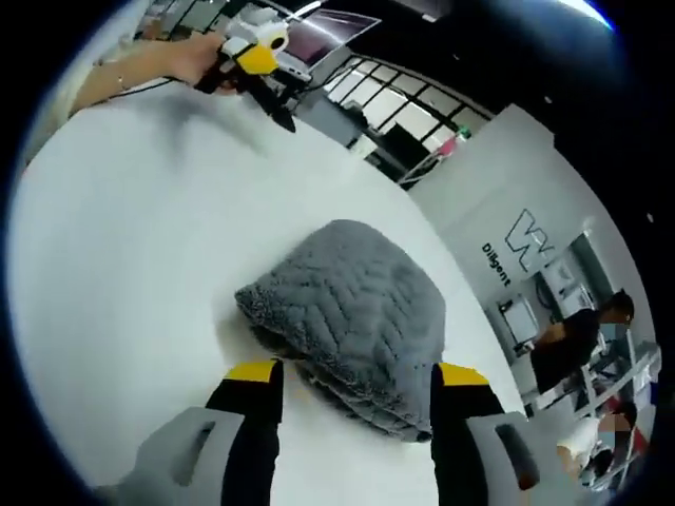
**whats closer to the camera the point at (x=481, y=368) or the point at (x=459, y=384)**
the point at (x=459, y=384)

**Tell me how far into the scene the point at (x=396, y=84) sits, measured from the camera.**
371.6 centimeters

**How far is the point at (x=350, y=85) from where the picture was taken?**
458.0 centimeters

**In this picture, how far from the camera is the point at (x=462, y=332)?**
44.4 centimeters

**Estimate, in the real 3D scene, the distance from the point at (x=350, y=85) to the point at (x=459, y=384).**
658.6 centimeters

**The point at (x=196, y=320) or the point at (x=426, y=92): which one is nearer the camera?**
the point at (x=196, y=320)

